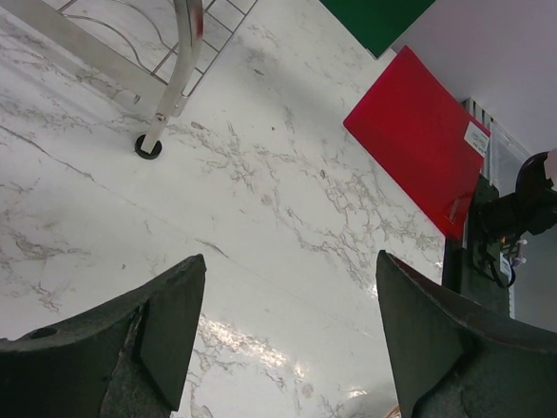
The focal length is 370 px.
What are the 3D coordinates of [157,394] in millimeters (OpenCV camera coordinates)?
(-32, 49, 98)

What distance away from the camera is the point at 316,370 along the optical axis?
36.2cm

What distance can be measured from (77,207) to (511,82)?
79.5 centimetres

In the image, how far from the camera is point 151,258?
1.054 feet

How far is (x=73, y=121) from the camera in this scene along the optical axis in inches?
13.00

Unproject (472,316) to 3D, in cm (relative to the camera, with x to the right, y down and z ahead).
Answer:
(4.3, 2.4, 8.1)

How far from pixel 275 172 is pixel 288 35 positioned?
23.0 cm

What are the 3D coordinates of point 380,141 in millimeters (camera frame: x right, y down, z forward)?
(152, -101, 550)

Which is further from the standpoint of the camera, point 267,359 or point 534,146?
point 534,146

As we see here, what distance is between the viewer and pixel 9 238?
0.275 metres

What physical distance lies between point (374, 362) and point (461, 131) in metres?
0.479

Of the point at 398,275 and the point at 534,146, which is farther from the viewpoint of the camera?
the point at 534,146

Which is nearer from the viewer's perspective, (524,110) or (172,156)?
(172,156)

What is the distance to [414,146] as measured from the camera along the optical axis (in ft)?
1.931

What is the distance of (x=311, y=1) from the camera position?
592mm

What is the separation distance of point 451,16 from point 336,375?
64.8cm

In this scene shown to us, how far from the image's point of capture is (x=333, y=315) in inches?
15.59

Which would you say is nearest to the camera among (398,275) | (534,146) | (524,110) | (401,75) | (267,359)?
(398,275)

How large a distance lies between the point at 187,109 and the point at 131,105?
5.6 cm

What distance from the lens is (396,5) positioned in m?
0.569

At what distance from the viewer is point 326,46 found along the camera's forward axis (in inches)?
22.40

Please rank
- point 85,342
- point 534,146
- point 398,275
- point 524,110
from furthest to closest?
point 534,146, point 524,110, point 398,275, point 85,342

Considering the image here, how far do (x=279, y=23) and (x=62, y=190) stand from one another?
14.90 inches
